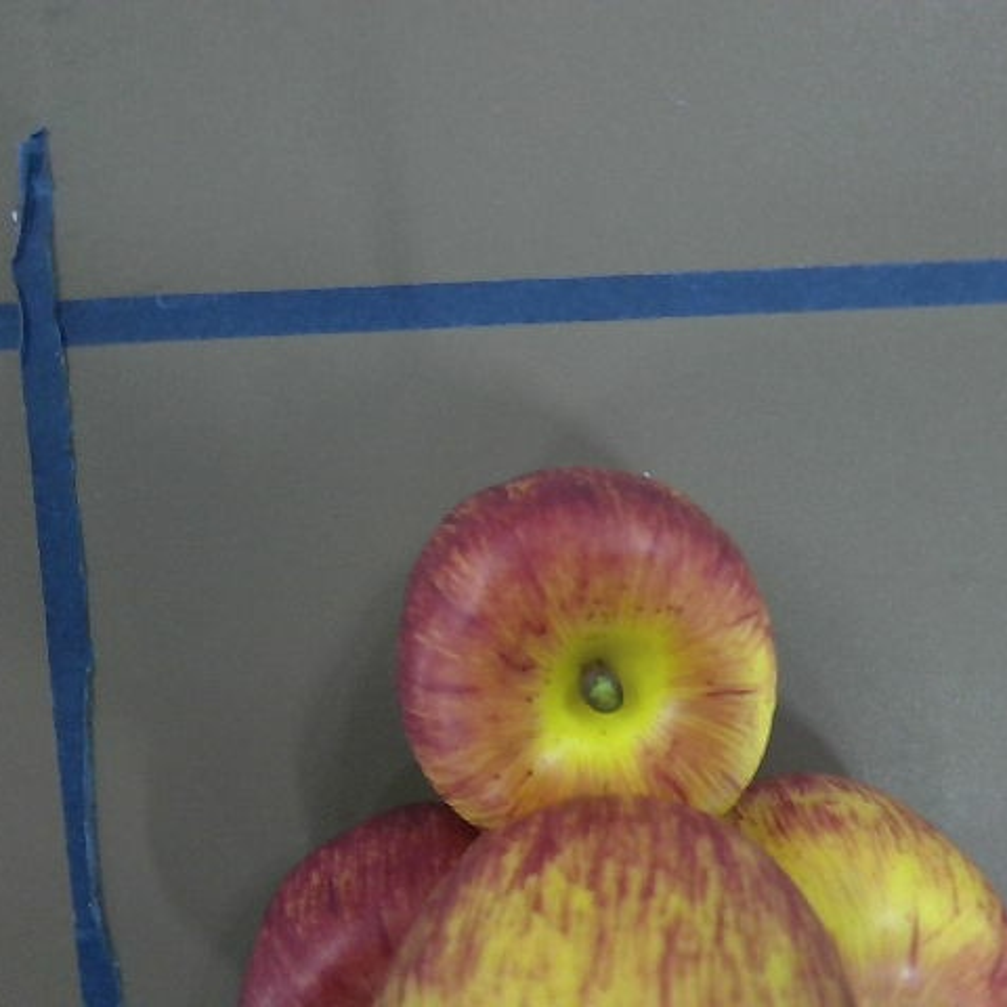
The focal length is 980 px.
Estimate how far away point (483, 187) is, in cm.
20.9
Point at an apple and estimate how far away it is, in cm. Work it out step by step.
Position in the image: (586, 651)
Opposite edges: (399, 655), (770, 632)
Apparent size = √((770 − 399)² + (655 − 632)²) = 372 px
True size ≈ 6.3 cm
Depth = focal length × true size ÷ apparent size = 980 × 6.3 ÷ 372 = 16.6 cm
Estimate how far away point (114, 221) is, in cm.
20.5
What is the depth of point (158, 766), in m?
0.215
